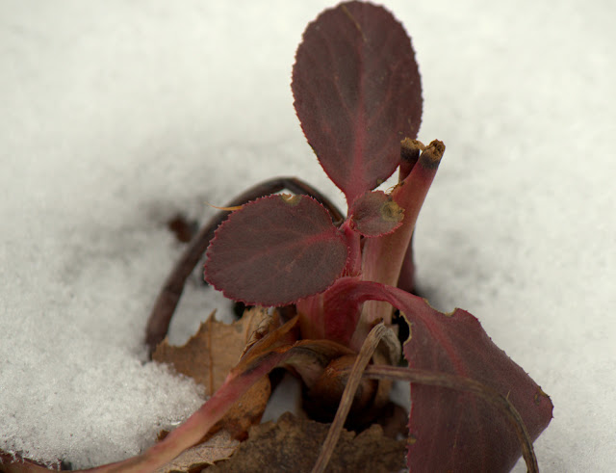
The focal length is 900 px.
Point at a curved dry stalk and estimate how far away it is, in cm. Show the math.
Position in the image: (203, 243)
Opposite edges: (145, 329), (299, 179)
Size in the image = √((299 - 145)² + (329 - 179)²) = 215 px
Real size ≈ 6.1 cm
Distance from the camera = focal length × real size / size in the image = 900 × 6.1 / 215 = 25.5 cm
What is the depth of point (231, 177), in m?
0.285
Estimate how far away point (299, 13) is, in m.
0.315
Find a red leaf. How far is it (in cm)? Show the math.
Position in the image: (275, 251)
Opposite edges: (205, 267), (343, 237)
Size in the image = √((343 - 205)² + (267 - 237)²) = 141 px
Real size ≈ 3.3 cm
Distance from the camera = focal length × real size / size in the image = 900 × 3.3 / 141 = 21.1 cm
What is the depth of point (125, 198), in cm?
27.7
